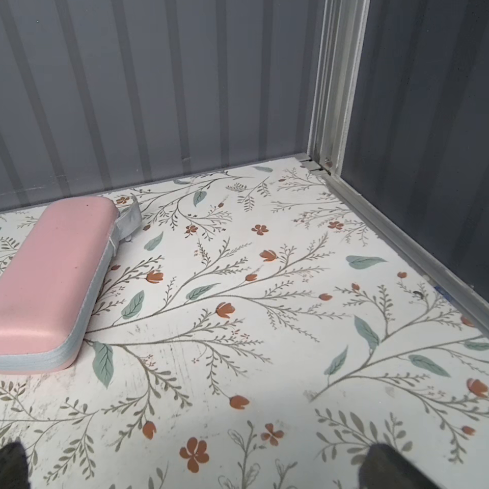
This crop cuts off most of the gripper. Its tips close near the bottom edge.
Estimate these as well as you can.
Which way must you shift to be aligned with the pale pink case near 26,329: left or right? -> Left, no doubt.
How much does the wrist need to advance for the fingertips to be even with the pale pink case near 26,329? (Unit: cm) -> Roughly 12.0 cm ahead of the tips.
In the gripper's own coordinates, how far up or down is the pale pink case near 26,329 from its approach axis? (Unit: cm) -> It's 4.6 cm down.
